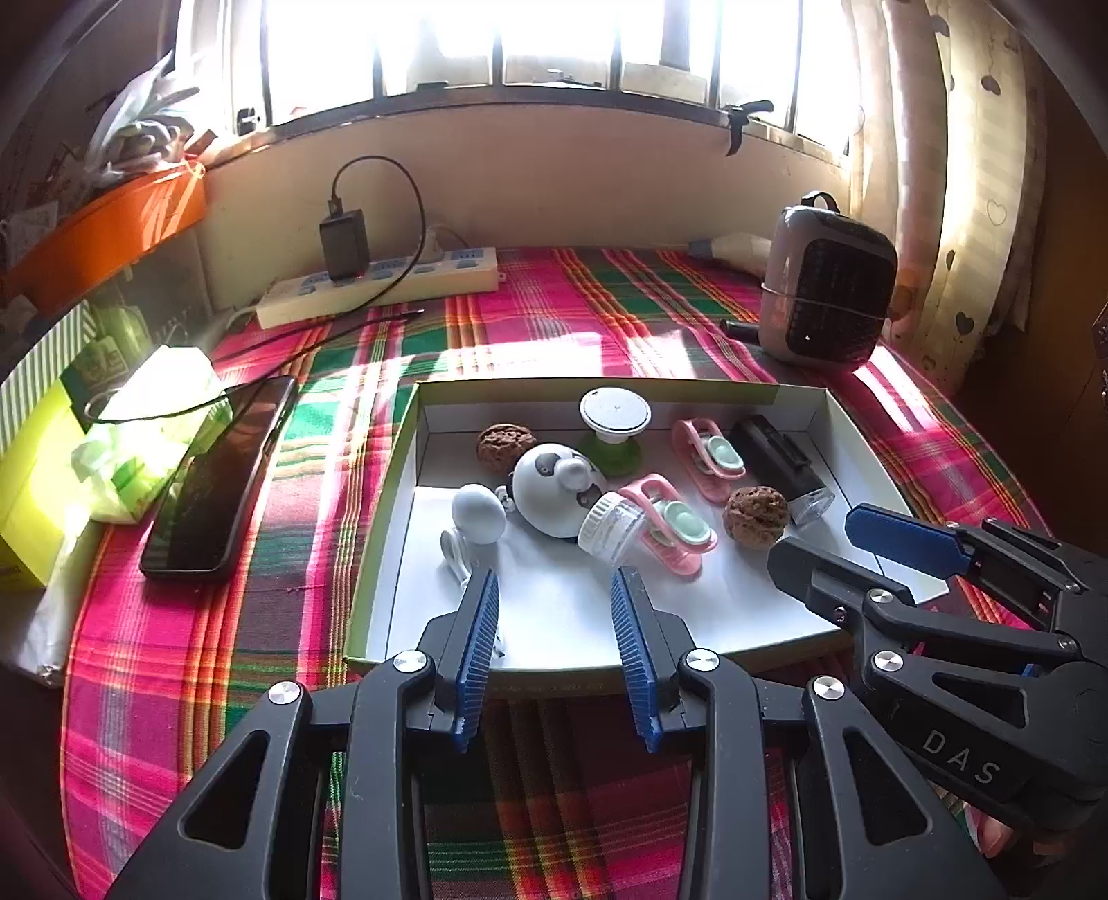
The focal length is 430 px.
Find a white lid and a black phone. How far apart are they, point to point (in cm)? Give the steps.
White lid: pixel (609, 410), depth ≈ 19.9 cm
Black phone: pixel (206, 507), depth ≈ 18.1 cm
Difference across the image ≈ 22.8 cm
Depth difference = 19.9 − 18.1 = 1.8 cm
Distance = √(difference across the image² + depth difference²) = √(22.8² + 1.8²) = 22.9 cm
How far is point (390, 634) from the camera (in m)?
0.15
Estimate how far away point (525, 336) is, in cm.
31.3
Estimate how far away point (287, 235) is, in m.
0.38
